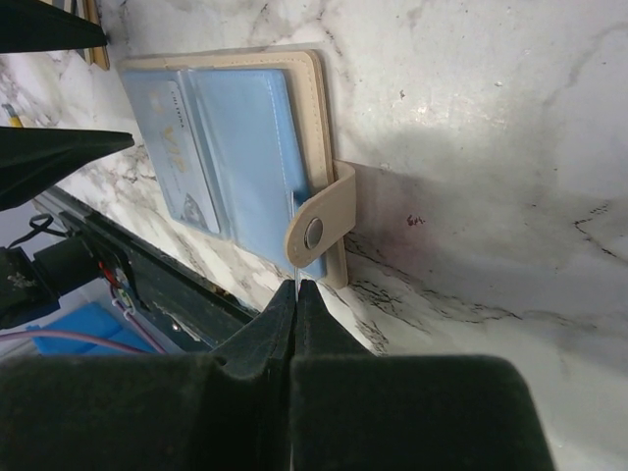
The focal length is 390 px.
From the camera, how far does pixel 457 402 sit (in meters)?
0.031

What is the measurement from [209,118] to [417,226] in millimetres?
111

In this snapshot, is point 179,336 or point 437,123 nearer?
point 437,123

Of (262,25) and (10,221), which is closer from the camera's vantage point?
(262,25)

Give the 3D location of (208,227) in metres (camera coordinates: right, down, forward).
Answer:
(-0.065, -0.006, 0.231)

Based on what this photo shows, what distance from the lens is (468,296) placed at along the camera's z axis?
0.457 ft

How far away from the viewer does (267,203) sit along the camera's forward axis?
0.174 metres

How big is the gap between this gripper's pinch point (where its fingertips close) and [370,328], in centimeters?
5.7

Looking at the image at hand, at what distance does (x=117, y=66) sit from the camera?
0.235 meters

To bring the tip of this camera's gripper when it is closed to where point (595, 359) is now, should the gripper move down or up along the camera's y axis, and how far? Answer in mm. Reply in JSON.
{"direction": "down", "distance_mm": 18}

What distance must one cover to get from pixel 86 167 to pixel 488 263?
38.4cm

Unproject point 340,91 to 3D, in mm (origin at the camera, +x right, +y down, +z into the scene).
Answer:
(8, -51, 134)

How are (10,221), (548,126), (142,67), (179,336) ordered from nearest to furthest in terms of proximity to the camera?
(548,126) < (142,67) < (179,336) < (10,221)

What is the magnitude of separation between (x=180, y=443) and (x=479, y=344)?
139 millimetres

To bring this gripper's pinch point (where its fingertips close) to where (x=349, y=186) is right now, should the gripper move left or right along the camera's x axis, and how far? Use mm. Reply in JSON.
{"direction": "right", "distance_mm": 18}

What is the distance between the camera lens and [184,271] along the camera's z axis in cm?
34.8

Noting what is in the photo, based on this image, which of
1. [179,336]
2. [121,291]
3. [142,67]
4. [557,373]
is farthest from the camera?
[121,291]

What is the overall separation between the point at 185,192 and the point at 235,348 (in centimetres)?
16.7

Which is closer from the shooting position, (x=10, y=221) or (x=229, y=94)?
(x=229, y=94)

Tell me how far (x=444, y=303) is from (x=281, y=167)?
0.082 metres

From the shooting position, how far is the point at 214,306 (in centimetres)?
32.4

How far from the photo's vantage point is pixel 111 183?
1.143ft

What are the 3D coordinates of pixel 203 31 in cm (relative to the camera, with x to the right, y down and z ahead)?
(-5.0, -9.0, 16.7)

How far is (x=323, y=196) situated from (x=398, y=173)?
0.093ft

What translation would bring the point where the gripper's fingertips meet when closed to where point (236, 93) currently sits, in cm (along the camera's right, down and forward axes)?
(-2.6, -7.7, 0.5)

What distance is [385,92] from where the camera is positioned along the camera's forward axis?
123mm

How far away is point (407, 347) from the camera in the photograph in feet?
0.578
